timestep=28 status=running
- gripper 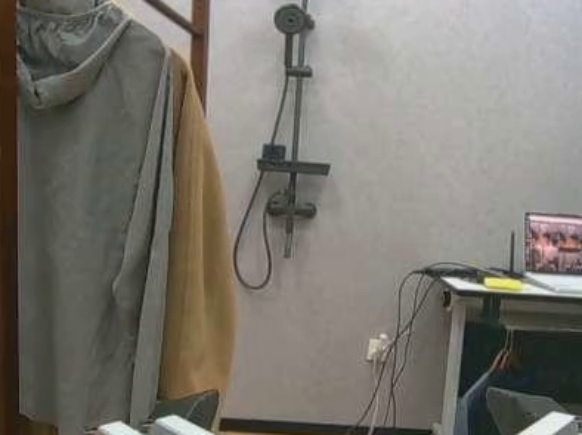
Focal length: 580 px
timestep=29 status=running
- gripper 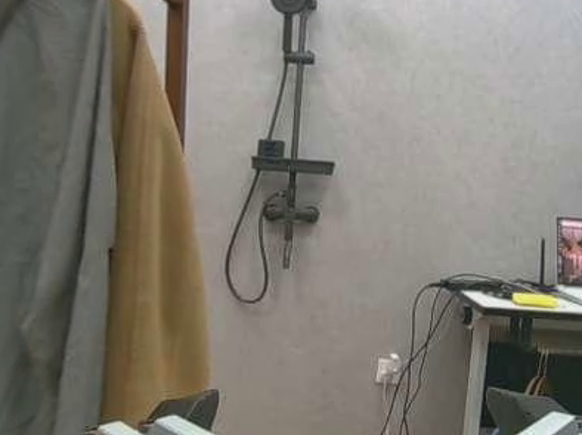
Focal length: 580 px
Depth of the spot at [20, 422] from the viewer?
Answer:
About 60 cm
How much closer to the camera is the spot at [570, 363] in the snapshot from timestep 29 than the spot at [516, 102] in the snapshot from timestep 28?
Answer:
72 cm
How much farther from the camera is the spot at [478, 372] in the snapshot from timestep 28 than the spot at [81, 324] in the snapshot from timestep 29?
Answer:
145 cm
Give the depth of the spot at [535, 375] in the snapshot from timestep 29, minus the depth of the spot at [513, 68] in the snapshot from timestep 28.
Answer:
-69 cm
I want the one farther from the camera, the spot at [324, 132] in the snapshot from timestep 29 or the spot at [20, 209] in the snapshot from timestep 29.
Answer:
The spot at [324, 132] in the snapshot from timestep 29
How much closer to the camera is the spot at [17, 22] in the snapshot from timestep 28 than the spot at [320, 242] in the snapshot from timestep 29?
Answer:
119 cm
